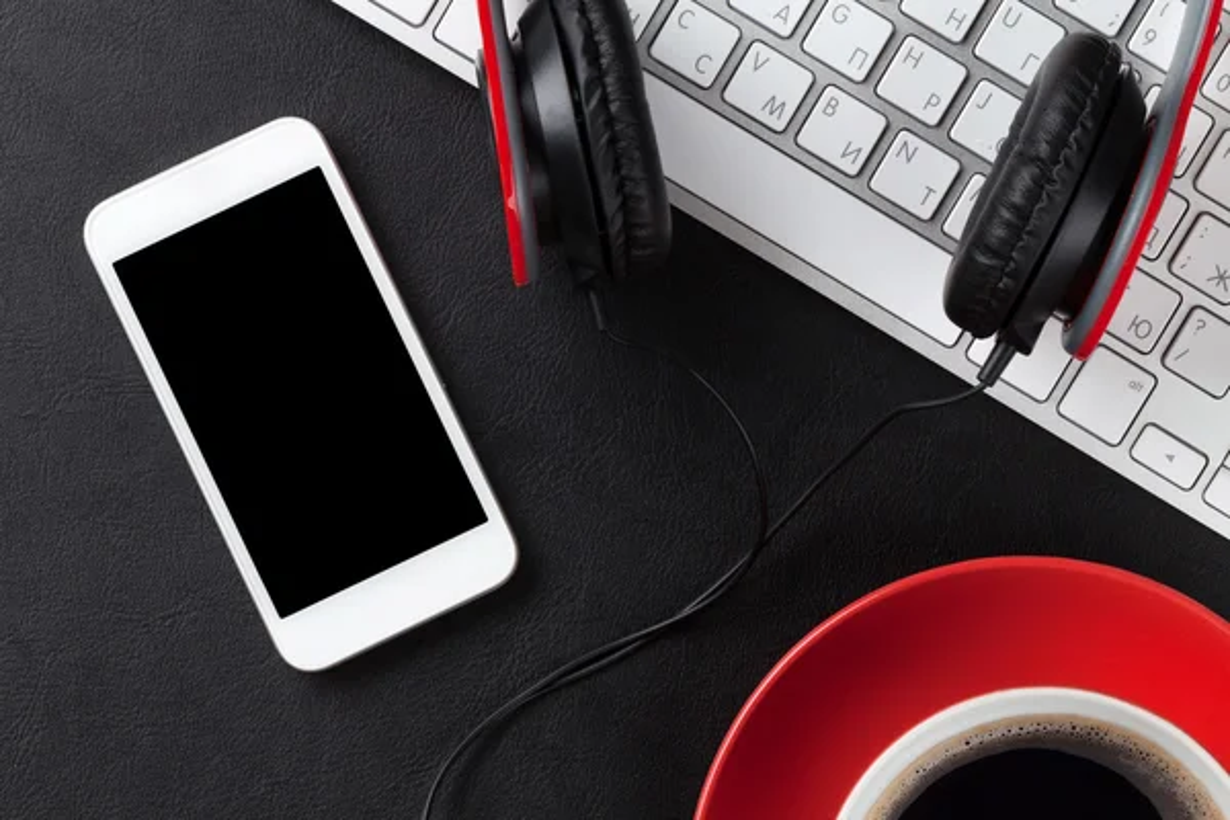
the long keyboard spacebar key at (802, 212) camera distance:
40.2 cm.
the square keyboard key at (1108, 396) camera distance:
40.3 cm.
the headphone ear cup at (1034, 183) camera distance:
36.3 cm.
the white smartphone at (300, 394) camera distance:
42.3 cm.
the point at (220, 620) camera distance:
42.9 cm.
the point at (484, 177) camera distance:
42.3 cm.
